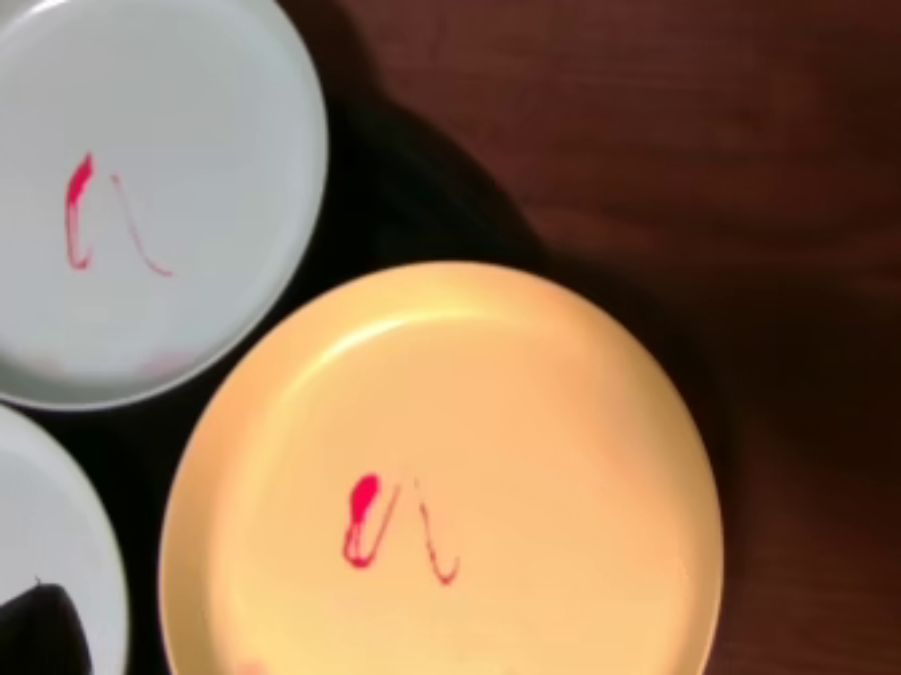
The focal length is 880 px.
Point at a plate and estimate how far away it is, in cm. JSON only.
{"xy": [445, 531], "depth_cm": 28.8}
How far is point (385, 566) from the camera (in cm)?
28.9
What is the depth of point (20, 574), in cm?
31.0
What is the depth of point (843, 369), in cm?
31.0
